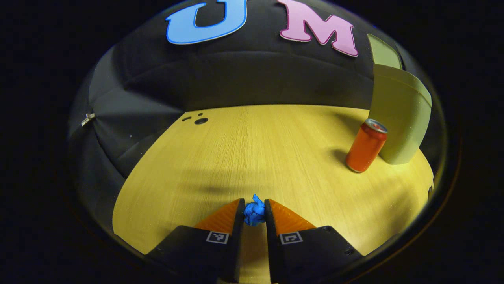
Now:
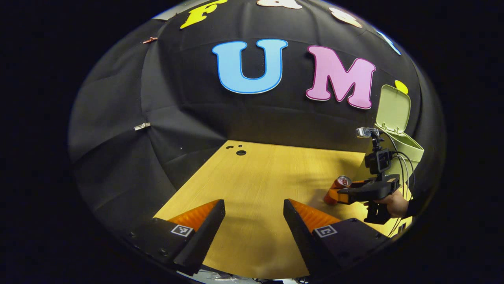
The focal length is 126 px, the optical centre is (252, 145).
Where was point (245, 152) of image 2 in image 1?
[206, 119]
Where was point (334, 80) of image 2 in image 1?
[312, 25]
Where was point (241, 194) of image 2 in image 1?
[206, 182]
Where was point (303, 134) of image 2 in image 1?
[283, 85]
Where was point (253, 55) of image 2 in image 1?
[211, 8]
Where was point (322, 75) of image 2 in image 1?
[297, 19]
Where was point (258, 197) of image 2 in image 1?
[238, 183]
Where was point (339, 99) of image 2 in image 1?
[322, 42]
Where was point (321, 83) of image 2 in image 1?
[297, 25]
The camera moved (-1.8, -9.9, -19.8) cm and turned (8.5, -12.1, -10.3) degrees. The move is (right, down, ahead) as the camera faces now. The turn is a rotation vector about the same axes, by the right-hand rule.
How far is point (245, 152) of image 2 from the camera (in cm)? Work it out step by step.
In image 1: (206, 119)
Lens distortion: too large to triangulate
Depth by eye ≈ 66.6 cm
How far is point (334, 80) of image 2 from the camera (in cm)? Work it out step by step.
In image 1: (312, 25)
Lens distortion: too large to triangulate
Depth by eye ≈ 39.3 cm
